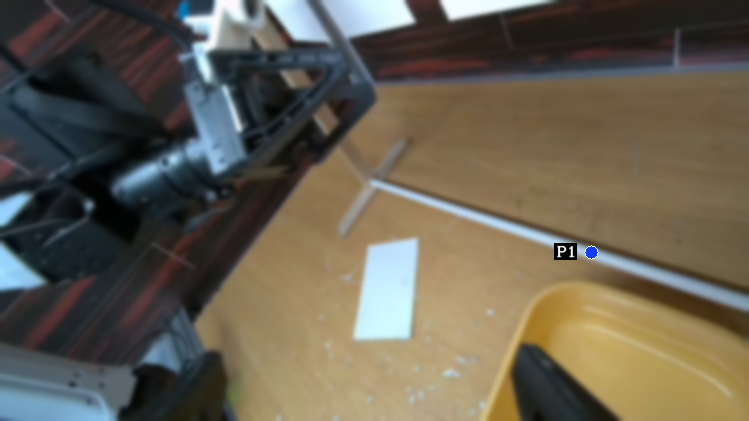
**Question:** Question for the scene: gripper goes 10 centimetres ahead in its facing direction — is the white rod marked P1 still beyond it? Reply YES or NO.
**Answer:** YES

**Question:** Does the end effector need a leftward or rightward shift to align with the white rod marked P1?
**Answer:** right

